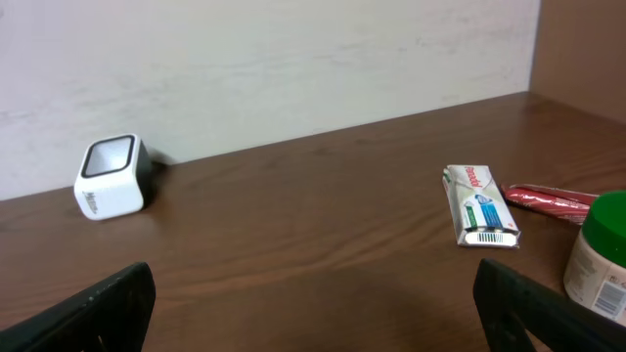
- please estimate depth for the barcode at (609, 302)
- Around 22.1 centimetres
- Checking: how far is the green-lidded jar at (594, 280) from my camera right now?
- Around 22.4 centimetres
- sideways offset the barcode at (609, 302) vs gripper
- 20.9 centimetres right
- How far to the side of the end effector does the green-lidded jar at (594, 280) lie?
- 20.2 centimetres right
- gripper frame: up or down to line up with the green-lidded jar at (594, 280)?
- Down
